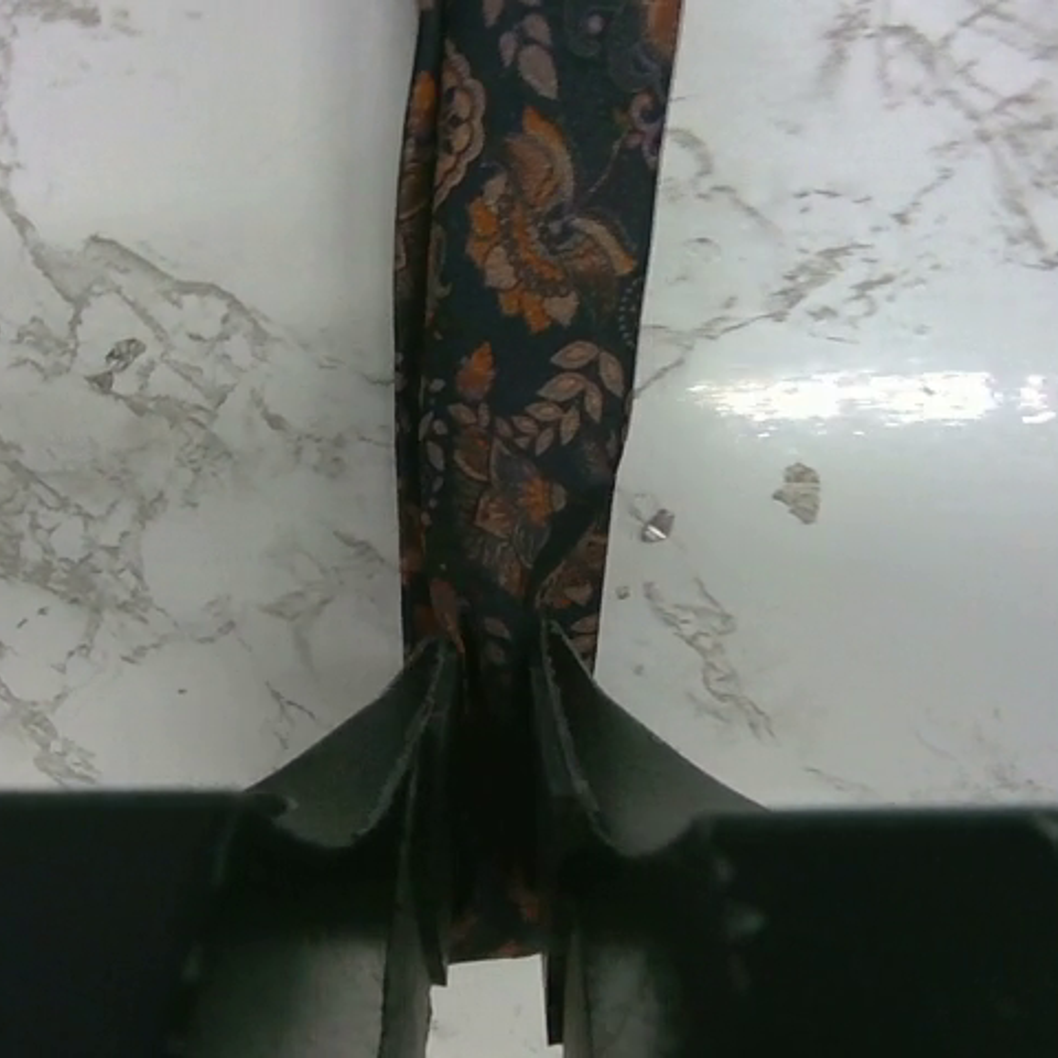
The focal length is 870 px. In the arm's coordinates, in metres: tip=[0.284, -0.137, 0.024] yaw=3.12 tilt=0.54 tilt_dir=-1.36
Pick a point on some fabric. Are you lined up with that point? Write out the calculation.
Fabric: at (538, 98)
Going straight down, the gripper lands at: (494, 640)
Gap right in the image ~ 0.007 m
Gap up in the image ~ 0.085 m
Image right, in the arm's axes = (cos(yaw), sin(yaw)) = (cos(3.12), sin(3.12)) = (-1.000, 0.022)
Image up, in the arm's axes = (-sin(yaw), cos(yaw)) = (-0.022, -1.000)
Move = gap right * image right + gap up * image up = 0.007 * (-1.000, 0.022) + 0.085 * (-0.022, -1.000) = (-0.009, -0.085) m
Goal = tip + move = (0.284, -0.137) + (-0.009, -0.085) = (0.275, -0.222) m
Distance to move = sqrt((-0.009)**2 + (-0.085)**2) = 0.085 m
Lined up (within 0.02 m)? 0.085 >= 0.02, so no
